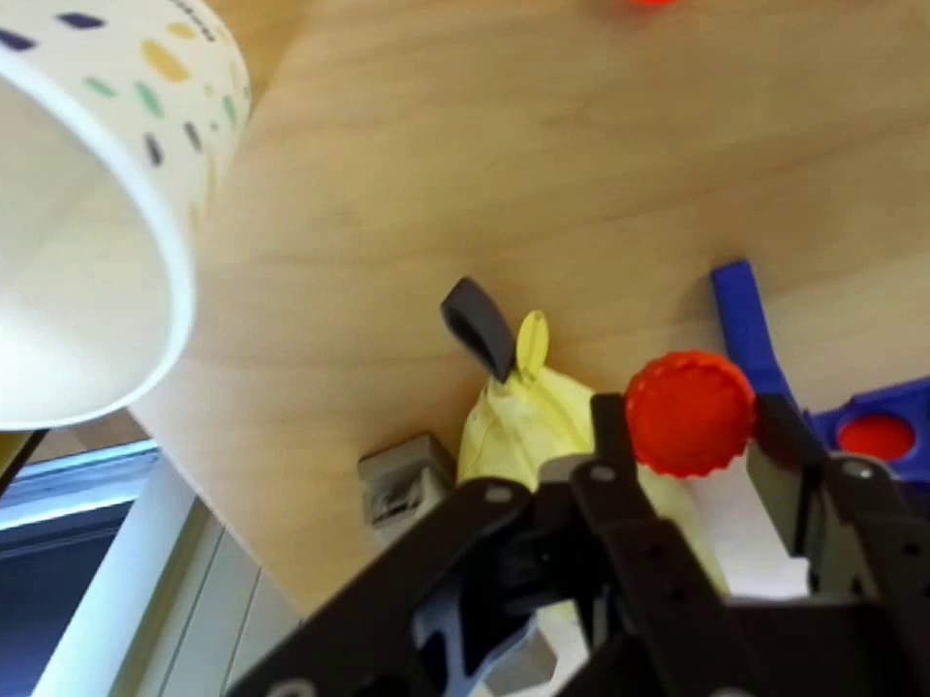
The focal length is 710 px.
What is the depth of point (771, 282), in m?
0.285
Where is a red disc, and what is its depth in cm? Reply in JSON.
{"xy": [691, 393], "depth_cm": 16.1}
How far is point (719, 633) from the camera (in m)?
0.079
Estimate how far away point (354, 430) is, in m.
0.318
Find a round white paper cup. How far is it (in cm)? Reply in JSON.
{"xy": [97, 88], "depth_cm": 13.5}
